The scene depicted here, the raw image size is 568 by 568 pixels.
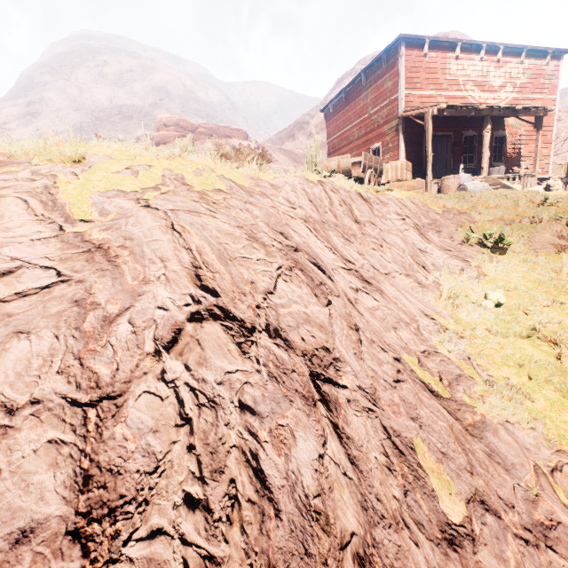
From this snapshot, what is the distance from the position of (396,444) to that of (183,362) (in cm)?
141

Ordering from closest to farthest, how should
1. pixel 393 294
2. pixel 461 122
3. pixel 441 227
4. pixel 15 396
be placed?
1. pixel 15 396
2. pixel 393 294
3. pixel 441 227
4. pixel 461 122

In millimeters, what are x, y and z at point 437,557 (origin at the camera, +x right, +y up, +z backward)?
(765, -1360, -1411)

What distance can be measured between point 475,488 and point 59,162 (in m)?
4.59

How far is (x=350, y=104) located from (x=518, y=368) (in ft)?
59.1

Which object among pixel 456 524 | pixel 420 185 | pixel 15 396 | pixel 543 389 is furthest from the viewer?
pixel 420 185

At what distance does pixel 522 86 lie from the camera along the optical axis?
14633 mm

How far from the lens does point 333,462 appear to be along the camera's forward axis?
145 cm

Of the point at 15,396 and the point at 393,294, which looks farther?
the point at 393,294

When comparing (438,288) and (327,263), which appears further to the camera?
(438,288)

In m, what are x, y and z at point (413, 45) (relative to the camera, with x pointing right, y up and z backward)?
(5.73, 10.57, -12.59)

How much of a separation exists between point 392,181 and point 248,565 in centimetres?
966

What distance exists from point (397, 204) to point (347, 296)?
4569mm

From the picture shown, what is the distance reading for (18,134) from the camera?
6606 cm

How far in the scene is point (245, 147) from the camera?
5.33 m

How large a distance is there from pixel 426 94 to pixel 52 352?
16844 mm

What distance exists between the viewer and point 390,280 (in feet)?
13.9

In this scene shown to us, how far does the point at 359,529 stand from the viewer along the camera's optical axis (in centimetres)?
129

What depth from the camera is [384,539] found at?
1321 millimetres

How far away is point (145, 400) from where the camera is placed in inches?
48.6

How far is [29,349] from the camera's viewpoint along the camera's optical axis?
1.27 m

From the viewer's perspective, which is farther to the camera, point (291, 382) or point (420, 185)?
point (420, 185)

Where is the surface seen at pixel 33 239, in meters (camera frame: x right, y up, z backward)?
(-1.71, 0.31, -1.93)
